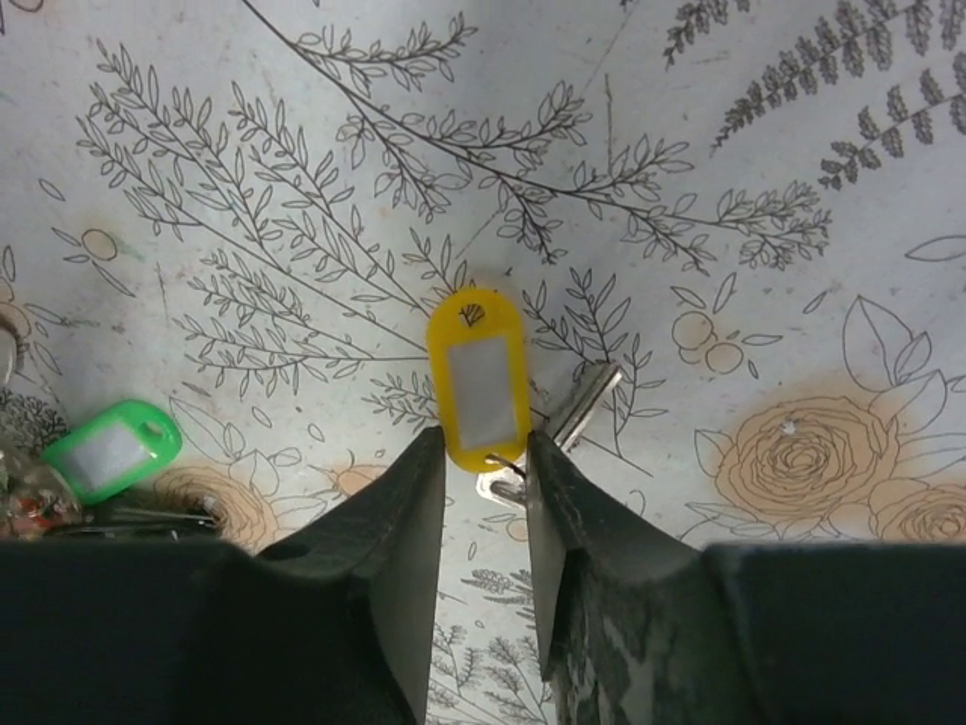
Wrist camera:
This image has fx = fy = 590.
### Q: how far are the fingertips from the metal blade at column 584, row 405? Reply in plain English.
The gap from the gripper tips to the metal blade at column 584, row 405 is around 1.0 inches.

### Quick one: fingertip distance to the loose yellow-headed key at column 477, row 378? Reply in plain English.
From the end effector fingertips to the loose yellow-headed key at column 477, row 378 it is 0.8 inches.

